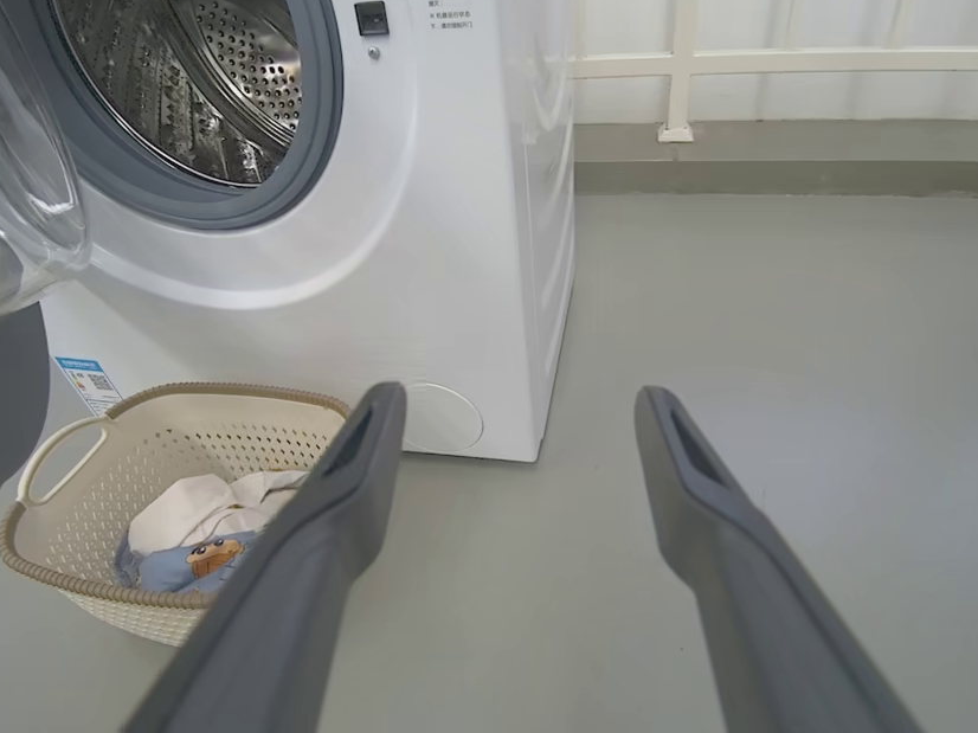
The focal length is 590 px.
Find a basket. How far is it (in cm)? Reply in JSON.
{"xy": [188, 429], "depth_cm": 62.1}
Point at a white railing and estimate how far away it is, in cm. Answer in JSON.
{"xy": [688, 62], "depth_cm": 107.9}
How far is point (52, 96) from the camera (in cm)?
48.1
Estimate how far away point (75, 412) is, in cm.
77.0
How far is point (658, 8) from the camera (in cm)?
106.8
